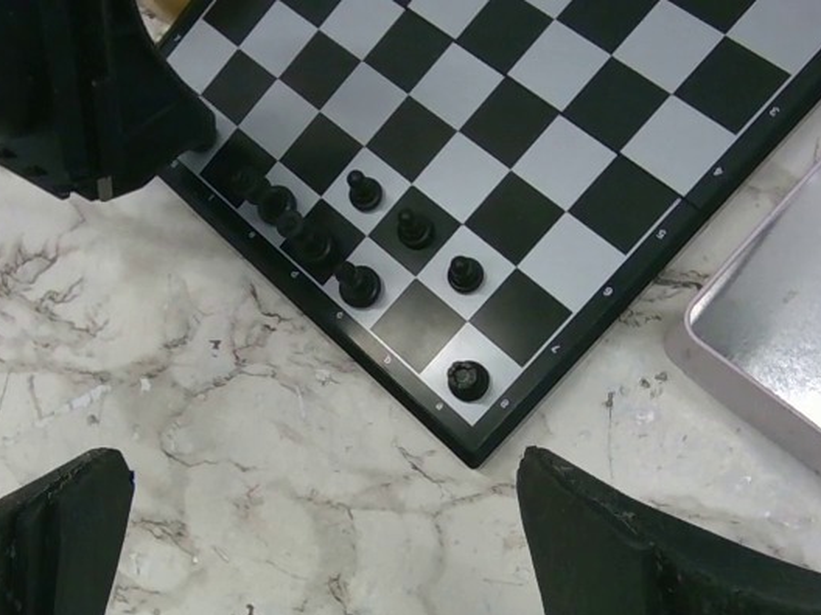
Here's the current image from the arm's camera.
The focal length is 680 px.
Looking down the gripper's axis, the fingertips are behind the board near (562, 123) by 19.3 cm.
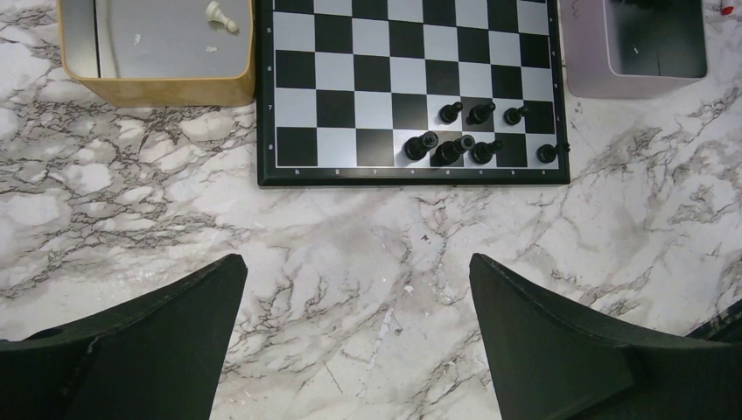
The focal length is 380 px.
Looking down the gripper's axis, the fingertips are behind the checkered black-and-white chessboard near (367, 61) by 22.1 cm.
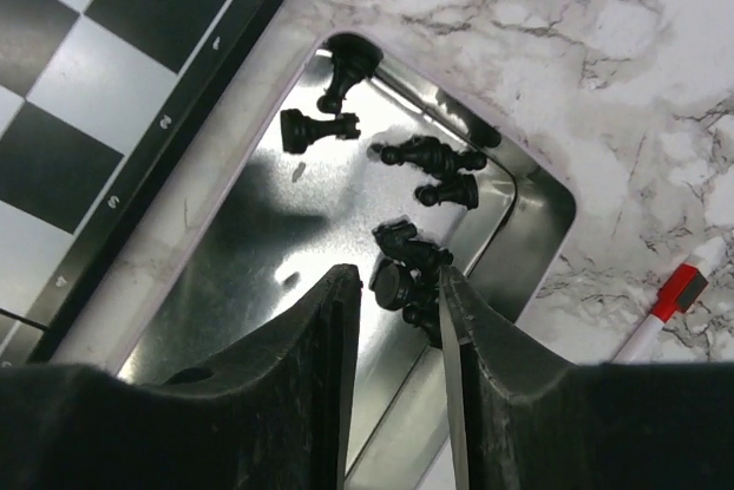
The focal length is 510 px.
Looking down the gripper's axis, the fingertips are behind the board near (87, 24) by 6.5 cm.
